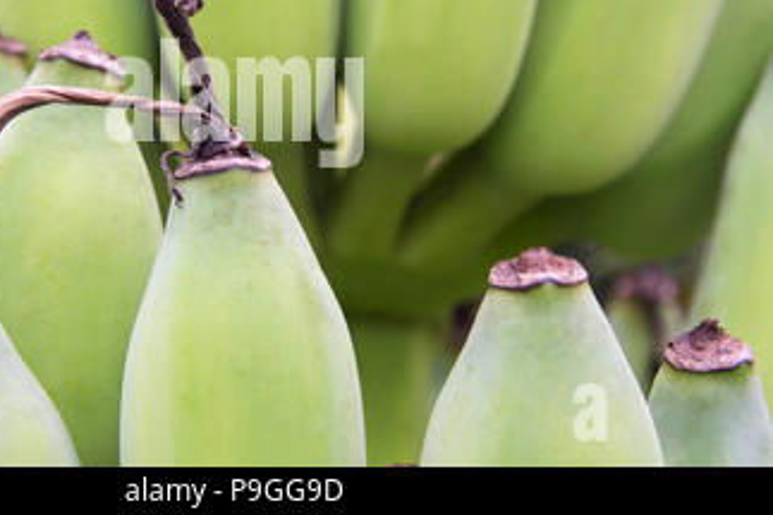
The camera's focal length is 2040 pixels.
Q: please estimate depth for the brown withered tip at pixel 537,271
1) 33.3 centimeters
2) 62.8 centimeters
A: 1)
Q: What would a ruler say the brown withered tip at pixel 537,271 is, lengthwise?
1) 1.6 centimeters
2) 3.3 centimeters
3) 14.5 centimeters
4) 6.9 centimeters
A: 1)
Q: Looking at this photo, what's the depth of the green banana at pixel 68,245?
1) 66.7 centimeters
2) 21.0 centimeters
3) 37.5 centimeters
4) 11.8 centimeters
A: 3)
